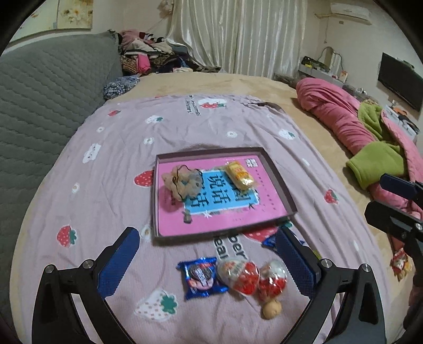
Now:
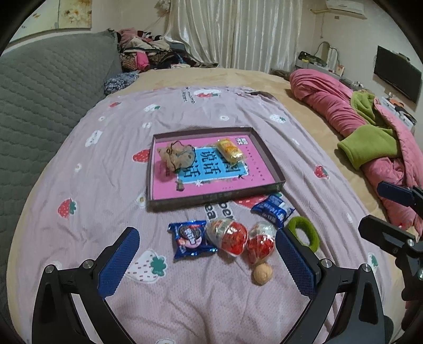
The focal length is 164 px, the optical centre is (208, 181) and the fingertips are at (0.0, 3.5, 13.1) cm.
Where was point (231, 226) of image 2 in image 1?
[244, 269]
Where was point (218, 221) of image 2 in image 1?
[230, 262]
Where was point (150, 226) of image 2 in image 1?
[157, 262]
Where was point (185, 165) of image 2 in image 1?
[192, 194]
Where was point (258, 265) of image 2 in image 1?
[268, 303]
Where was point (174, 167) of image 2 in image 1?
[181, 198]
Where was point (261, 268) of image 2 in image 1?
[271, 306]
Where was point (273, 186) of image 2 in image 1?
[284, 217]
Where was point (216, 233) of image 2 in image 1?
[229, 275]
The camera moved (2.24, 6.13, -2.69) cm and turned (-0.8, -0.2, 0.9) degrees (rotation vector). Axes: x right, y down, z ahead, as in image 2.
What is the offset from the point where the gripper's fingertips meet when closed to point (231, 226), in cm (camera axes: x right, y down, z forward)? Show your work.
In image 1: (244, 269)
Lens distortion: too large to triangulate
Depth by eye: about 25.2 cm
Right of the camera: about 3.6 cm
Down from the camera: about 7.2 cm
Offset = (right, down, depth) - fingertips = (3.6, 7.2, 25.2) - (0.0, 3.5, 13.1) = (3.6, 3.7, 12.1) cm
Would closing now pinch that exact spot? no
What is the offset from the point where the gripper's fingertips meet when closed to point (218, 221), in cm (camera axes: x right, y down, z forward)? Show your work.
In image 1: (230, 262)
Lens distortion: too large to triangulate
Depth by eye: about 26.8 cm
Right of the camera: about 1.6 cm
Down from the camera: about 6.7 cm
Offset = (right, down, depth) - fingertips = (1.6, 6.7, 26.8) - (0.0, 3.5, 13.1) = (1.6, 3.2, 13.7) cm
Would closing now pinch that exact spot? no
